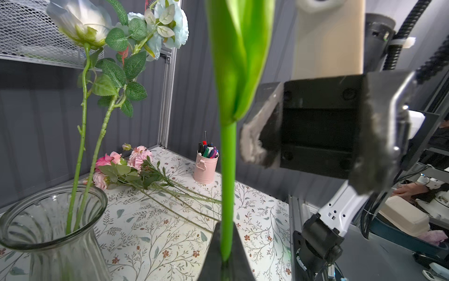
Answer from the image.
### Can the hand, opened 30 millimeters, get around the pink pen cup at x=204, y=164? Yes or no?
No.

### Compute the depth of the stem at x=86, y=45 in camera coordinates.
255 millimeters.

